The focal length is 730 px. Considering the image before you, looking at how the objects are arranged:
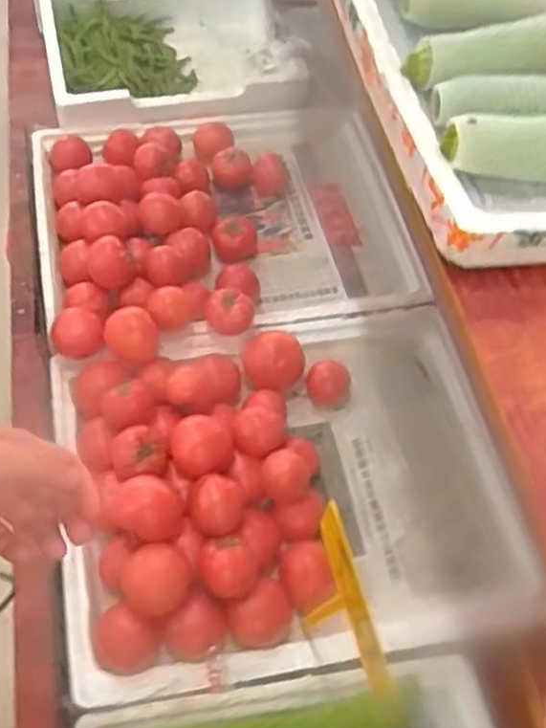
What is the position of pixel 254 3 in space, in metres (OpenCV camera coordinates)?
(-0.036, -0.748, 1.464)

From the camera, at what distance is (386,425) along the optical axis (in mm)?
1051

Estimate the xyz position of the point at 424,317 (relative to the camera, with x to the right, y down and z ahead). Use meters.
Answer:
(0.221, -0.071, 1.099)

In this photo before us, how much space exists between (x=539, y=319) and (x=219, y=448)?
15.83 inches

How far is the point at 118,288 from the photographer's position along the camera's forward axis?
3.424 ft

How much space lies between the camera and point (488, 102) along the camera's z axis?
0.660 metres

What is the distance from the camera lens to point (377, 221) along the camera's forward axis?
121.8 cm

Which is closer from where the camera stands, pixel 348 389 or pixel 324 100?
pixel 348 389

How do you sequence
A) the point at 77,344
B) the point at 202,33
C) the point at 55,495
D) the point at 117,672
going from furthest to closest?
the point at 202,33
the point at 77,344
the point at 117,672
the point at 55,495

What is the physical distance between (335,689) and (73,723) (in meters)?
0.287

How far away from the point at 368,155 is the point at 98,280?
54.9 cm

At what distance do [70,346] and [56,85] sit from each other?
0.532 meters

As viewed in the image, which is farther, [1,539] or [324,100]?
[324,100]

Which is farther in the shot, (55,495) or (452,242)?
(452,242)

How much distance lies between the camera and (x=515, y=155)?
0.646 metres

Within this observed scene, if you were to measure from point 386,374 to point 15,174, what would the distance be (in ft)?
2.378

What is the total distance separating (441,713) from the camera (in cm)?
85.5

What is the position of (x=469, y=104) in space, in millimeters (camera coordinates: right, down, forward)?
(179, -236, 665)

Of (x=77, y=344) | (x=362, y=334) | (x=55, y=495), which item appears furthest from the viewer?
(x=362, y=334)

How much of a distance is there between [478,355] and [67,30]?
3.596 feet

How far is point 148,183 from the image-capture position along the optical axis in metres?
1.144

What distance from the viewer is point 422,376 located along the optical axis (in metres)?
1.077

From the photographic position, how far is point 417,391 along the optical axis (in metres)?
1.071
